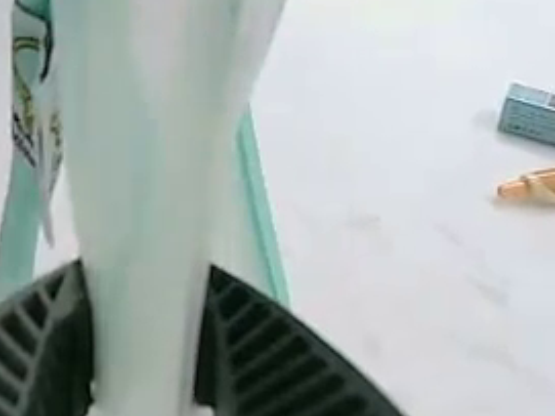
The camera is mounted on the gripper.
**Can you tell how far pixel (x=330, y=382) is from the camera in centimetres?**
I'd say 10.7 centimeters.

**Can you tell how far pixel (x=214, y=376) is from the camera in centimetres?**
It's 11.6 centimeters away.

**Where along the depth axis is pixel (x=250, y=380), counting from the camera in centimetres?**
10.9 centimeters from the camera.

**How far is pixel (x=177, y=390) from where the picture was taken in centimetres?**
13.0 centimeters from the camera.

**Any idea how far pixel (x=250, y=380) is from pixel (x=330, y=382) in centimetres?**
Approximately 0.9 centimeters.

